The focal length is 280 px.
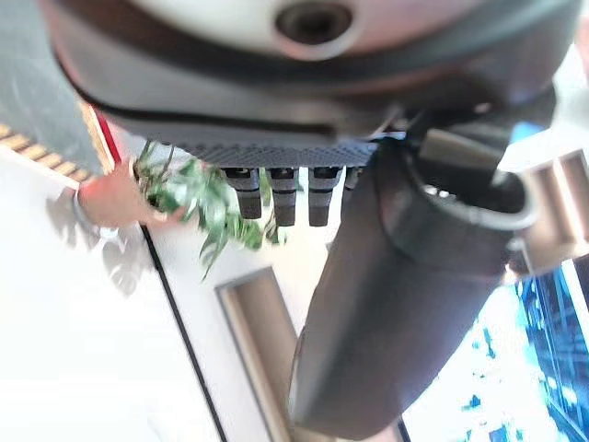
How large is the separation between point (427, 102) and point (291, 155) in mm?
48

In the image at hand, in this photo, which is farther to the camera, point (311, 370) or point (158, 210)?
point (158, 210)

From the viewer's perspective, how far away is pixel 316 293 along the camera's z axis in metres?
0.088

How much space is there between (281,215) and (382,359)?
133 mm

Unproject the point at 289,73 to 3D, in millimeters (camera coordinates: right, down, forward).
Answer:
(-3, -27, 47)

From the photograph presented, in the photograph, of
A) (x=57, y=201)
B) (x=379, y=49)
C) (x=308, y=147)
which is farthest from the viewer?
(x=57, y=201)

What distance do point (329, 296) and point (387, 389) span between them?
29 mm

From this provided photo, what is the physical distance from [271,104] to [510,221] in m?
0.046

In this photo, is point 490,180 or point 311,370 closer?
point 490,180

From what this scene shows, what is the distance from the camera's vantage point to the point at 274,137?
2.40 inches

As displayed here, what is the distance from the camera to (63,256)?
85.7 centimetres

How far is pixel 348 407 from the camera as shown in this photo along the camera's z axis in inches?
3.09

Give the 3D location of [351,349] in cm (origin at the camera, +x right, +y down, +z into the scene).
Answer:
(1.1, 3.0, 7.0)

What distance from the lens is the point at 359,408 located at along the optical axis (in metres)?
0.078

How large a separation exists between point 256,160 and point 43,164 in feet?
3.864

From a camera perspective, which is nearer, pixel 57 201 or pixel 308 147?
pixel 308 147

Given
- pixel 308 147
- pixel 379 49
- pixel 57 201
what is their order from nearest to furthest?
pixel 379 49, pixel 308 147, pixel 57 201

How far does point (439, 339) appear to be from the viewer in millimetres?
63

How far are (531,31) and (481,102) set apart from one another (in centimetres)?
1.2

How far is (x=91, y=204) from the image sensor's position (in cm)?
95.1

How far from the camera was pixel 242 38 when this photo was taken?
0.043m

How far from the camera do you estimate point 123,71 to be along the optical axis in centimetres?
4.7

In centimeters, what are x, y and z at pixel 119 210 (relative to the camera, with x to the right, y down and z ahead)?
(-65.0, -7.6, 95.1)
